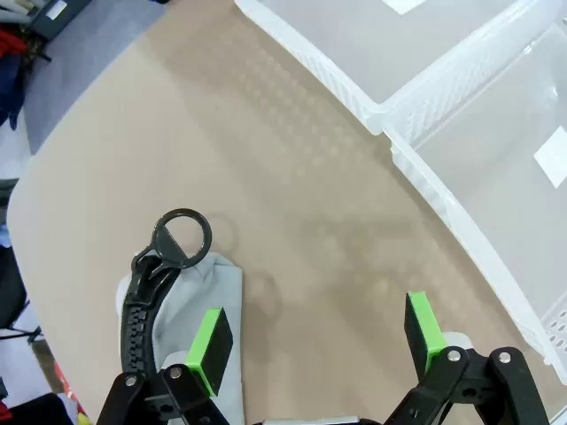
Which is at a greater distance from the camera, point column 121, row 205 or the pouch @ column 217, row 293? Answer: point column 121, row 205
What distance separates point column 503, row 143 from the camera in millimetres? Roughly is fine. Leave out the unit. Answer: 217
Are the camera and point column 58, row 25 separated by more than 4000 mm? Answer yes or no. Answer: no
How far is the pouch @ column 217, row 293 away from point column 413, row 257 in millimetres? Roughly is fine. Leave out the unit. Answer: 152
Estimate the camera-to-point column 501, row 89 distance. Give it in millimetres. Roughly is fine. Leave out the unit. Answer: 220
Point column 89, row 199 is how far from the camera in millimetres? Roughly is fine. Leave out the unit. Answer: 307
